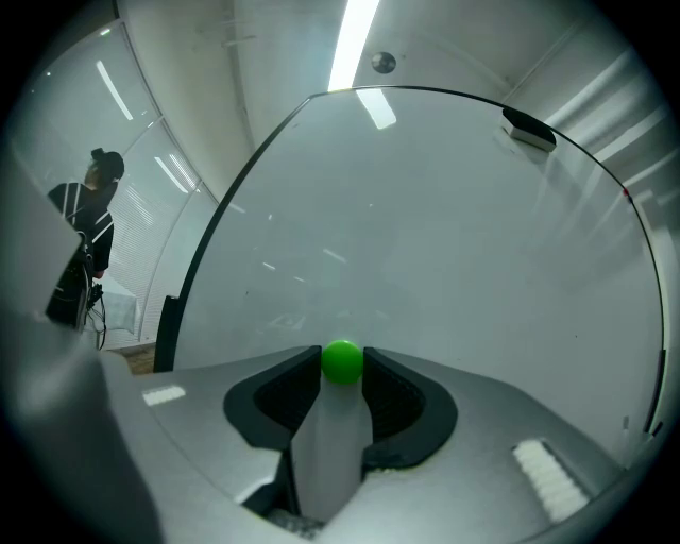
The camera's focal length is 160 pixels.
Does the magnet at (342,361) fall at a range of less than 2 inches from the camera?
Answer:
no
Does pixel (366,142) fall at a range of less than 10 inches from the camera?
Answer:
yes
Does pixel (360,291) fall at a range of less than 2.6 inches from the camera?
Answer:
no
Does pixel (290,310) fall at a range of less than 2 inches from the camera?
Answer:
no
Does pixel (355,321) fall at a range of less than 2 inches from the camera?
Answer:
no
Does pixel (256,328) fall at a range of less than 8.2 inches from the camera?
Answer:
yes
I need the actual distance from the magnet at (342,361) to pixel (290,310), not the on-screen one. I need it in inches. A rough figure will do. Just the number.
Answer:
2
